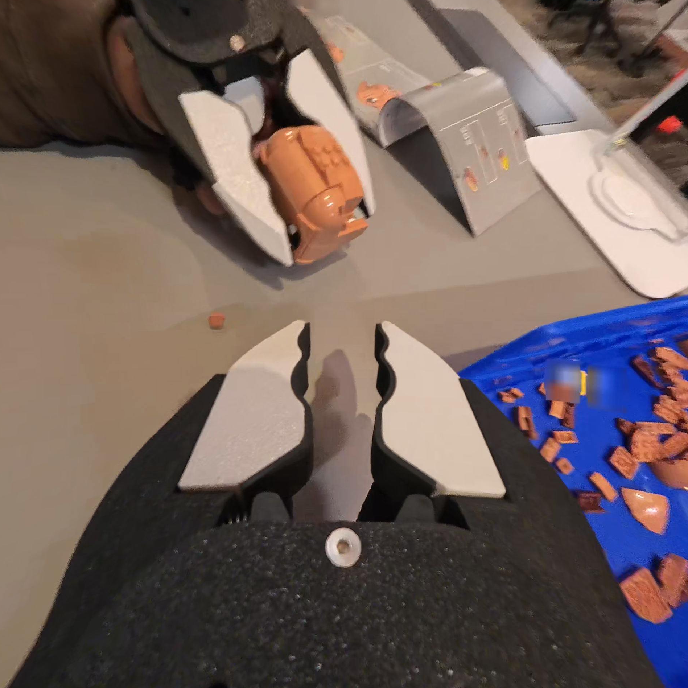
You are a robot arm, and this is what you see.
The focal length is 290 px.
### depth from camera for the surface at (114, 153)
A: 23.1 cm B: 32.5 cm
A

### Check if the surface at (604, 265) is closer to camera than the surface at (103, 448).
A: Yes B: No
B

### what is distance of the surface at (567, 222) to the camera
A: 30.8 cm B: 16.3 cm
A

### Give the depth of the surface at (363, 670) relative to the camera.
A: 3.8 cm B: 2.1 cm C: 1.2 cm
A

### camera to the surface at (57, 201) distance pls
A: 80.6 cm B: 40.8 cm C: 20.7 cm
C

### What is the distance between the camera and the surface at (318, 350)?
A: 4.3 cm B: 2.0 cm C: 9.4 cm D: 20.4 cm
D

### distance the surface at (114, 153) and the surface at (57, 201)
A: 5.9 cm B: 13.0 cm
A

